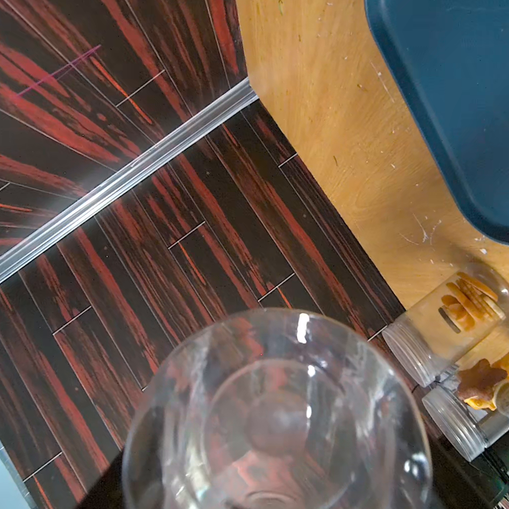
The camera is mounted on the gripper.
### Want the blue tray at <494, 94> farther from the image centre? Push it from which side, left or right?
left

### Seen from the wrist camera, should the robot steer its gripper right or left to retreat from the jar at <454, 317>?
left

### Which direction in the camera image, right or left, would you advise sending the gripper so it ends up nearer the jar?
right

